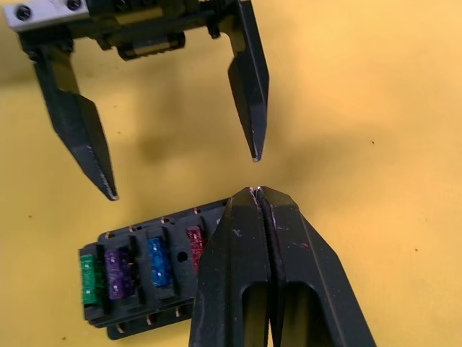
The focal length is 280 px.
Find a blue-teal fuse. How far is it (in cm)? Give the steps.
Position in the image: (161, 267)
Opposite edges: (157, 237), (163, 286)
Apparent span = √((163 − 157)² + (286 − 237)²) = 49 px
Real span ≈ 2.2 cm
Depth = focal length × real span / apparent span = 280 × 2.2 / 49 = 12.6 cm
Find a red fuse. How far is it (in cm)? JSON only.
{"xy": [195, 233], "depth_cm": 13.3}
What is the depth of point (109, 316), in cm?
12.2
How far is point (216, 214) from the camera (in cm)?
14.0
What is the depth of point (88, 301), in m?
0.119
